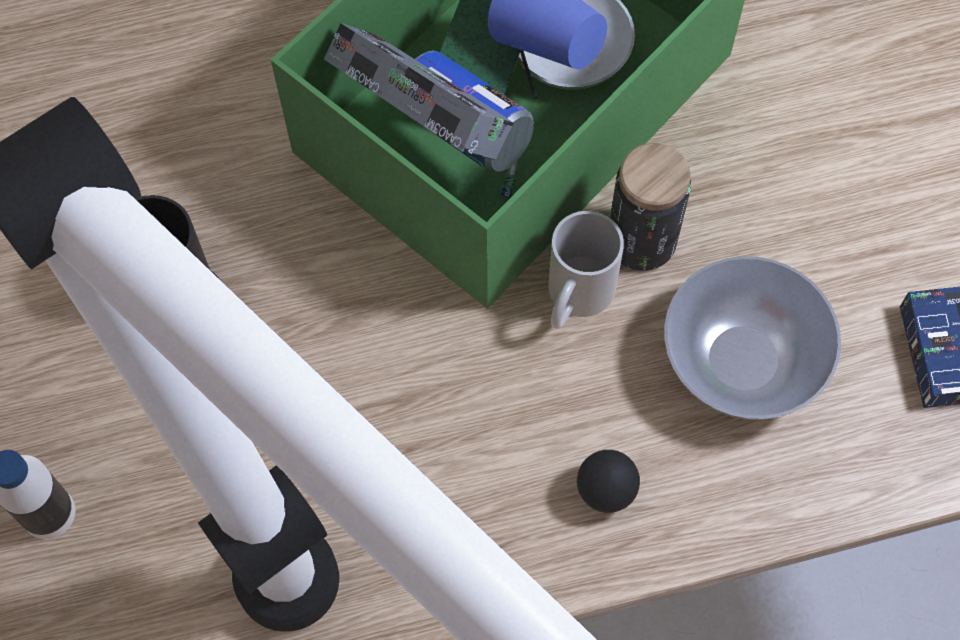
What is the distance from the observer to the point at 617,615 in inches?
90.19

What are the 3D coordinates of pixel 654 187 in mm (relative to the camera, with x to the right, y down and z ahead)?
(155, -118, 1390)

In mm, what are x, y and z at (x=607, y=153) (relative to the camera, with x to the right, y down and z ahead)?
(121, -158, 1482)

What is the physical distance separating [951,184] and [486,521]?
57.5cm

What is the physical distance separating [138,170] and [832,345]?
697 millimetres

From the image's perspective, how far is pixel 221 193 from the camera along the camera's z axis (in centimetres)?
154.8

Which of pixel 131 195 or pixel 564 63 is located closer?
pixel 131 195

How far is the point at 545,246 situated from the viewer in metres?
1.518

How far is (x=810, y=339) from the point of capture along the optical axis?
1.458 meters

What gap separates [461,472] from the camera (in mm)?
1433

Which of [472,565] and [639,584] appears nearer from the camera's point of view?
[472,565]

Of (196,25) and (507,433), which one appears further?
(196,25)

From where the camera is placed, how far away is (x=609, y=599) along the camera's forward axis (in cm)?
138.6

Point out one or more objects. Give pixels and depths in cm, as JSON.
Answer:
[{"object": "mug", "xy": [584, 252], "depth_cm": 150.6}, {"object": "bowl", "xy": [752, 338], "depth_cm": 147.9}]

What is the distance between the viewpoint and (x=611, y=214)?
4.807ft

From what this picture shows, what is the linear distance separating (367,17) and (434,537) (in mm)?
769

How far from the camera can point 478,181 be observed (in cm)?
154.8

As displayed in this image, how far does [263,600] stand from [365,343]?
26.9cm
